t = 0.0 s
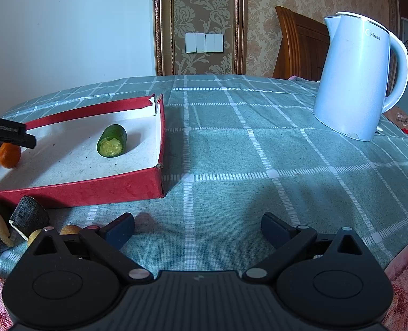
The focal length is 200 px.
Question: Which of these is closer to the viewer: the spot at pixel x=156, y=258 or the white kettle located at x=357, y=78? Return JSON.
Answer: {"result": "spot at pixel x=156, y=258"}

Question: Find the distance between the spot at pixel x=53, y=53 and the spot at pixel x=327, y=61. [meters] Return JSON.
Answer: {"result_m": 1.005}

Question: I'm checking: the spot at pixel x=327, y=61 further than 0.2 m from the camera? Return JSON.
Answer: {"result": true}

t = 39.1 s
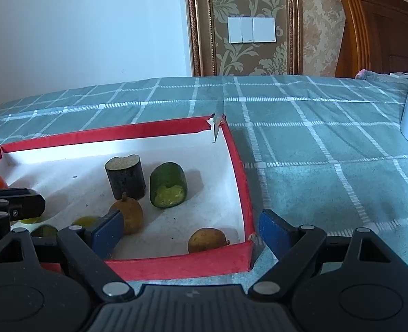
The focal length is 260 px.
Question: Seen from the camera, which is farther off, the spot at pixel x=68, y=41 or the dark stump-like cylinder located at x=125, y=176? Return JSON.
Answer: {"result": "spot at pixel x=68, y=41"}

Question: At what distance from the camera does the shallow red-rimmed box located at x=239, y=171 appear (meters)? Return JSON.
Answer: {"result_m": 0.218}

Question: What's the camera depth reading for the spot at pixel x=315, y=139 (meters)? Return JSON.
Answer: {"result_m": 0.319}

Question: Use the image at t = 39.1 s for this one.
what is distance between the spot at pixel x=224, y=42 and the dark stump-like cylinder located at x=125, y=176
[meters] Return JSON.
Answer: {"result_m": 0.695}

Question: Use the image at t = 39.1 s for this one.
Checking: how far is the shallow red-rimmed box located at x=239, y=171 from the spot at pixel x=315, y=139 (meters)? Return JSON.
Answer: {"result_m": 0.161}

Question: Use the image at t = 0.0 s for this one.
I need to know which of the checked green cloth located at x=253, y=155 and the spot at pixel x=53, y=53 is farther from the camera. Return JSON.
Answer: {"result": "spot at pixel x=53, y=53"}

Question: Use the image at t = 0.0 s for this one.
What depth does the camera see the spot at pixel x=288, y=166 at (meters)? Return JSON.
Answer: {"result_m": 0.218}

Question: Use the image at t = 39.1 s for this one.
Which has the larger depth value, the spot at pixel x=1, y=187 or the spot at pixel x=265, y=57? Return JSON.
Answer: {"result": "spot at pixel x=265, y=57"}

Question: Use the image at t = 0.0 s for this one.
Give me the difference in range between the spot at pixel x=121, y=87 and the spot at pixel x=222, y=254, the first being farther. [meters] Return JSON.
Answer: {"result_m": 0.348}

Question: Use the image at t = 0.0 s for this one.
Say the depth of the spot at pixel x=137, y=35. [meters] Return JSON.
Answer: {"result_m": 0.704}

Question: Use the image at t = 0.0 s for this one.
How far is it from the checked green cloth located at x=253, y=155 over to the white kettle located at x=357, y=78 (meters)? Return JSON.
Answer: {"result_m": 0.247}

